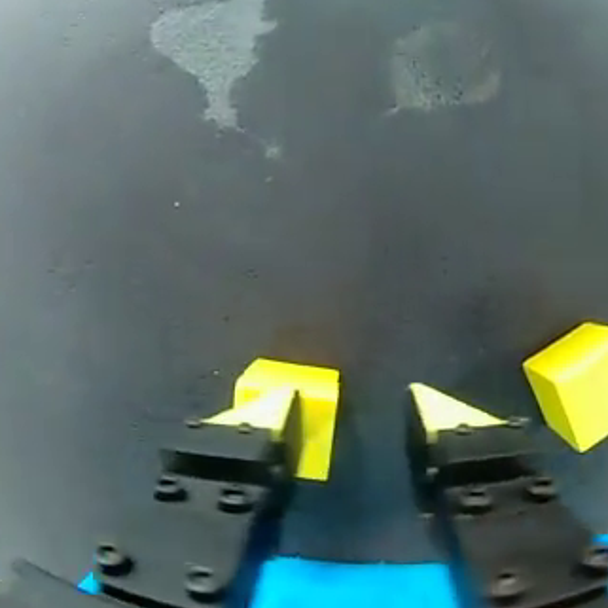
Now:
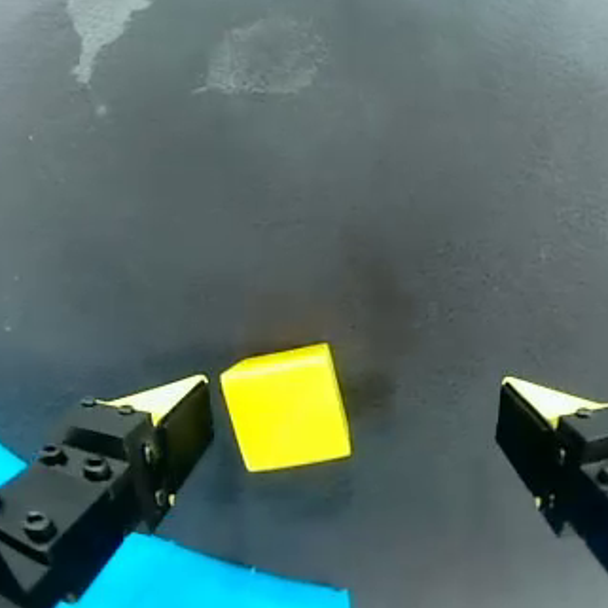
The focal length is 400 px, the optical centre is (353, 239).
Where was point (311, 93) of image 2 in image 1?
[505, 96]
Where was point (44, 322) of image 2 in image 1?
hidden
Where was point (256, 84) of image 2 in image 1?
[450, 95]
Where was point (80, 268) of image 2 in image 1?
[316, 332]
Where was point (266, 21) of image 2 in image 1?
[426, 28]
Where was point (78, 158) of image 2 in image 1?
[265, 212]
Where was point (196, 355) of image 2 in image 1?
[477, 374]
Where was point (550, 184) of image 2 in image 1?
out of view
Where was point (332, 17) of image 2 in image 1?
[486, 17]
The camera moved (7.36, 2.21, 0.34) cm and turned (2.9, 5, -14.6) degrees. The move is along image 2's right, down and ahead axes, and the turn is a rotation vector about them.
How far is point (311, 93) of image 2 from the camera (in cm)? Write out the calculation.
Match in image 1: (505, 96)
Lens distortion: too large to triangulate
Depth by eye ≈ 14.4 cm
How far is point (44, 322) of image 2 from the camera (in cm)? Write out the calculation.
Match in image 1: hidden, so can't triangulate
Depth by eye ≈ 12.5 cm
